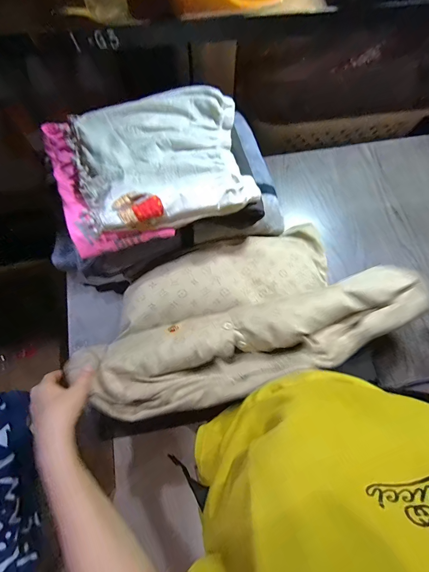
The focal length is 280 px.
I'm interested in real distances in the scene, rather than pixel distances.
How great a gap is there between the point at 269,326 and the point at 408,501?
12.00 inches

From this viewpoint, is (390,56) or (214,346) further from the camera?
(390,56)

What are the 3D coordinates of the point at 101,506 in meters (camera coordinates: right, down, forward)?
(-0.138, 0.268, 0.339)

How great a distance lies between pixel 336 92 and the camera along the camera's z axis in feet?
3.104

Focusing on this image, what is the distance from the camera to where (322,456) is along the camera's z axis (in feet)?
0.792

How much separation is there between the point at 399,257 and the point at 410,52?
0.604 meters

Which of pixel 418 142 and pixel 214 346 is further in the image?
pixel 418 142

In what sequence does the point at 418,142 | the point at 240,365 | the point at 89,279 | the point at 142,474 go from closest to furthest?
the point at 240,365, the point at 89,279, the point at 418,142, the point at 142,474

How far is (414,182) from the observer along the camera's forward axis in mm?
735

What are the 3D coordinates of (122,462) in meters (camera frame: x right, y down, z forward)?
(-0.383, 0.732, 1.162)

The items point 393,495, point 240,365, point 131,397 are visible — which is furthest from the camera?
point 240,365

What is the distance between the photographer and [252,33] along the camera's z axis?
855 millimetres

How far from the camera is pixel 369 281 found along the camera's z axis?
19.83 inches

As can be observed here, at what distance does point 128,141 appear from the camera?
51.8 cm

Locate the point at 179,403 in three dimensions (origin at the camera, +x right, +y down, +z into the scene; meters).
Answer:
(-0.059, 0.194, 0.465)

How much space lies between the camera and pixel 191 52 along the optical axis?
630 millimetres

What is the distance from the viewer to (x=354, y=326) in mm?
498

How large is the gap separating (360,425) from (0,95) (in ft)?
3.822

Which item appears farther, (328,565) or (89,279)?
(89,279)

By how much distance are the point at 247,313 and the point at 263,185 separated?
278 mm

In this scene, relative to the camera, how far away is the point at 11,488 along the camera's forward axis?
1.845ft

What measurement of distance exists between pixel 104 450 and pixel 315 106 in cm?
150.8

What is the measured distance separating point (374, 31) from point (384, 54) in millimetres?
68
